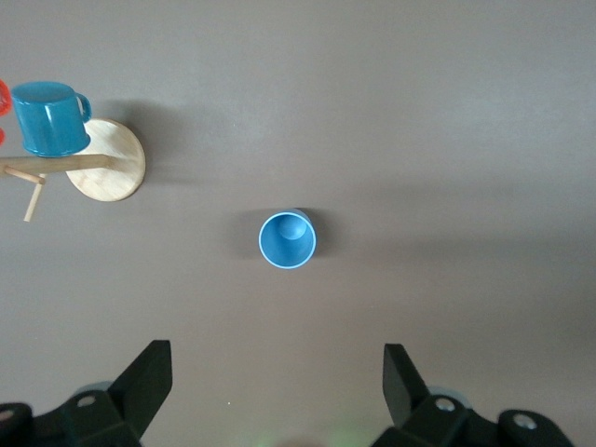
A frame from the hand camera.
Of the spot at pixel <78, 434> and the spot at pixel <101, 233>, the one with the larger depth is the spot at pixel <101, 233>.
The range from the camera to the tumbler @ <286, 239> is 0.59 m.
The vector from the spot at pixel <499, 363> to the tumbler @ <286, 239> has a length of 0.44 m.
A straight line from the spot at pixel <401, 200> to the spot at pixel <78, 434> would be 0.54 m long.
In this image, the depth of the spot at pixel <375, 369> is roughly 0.65 m.
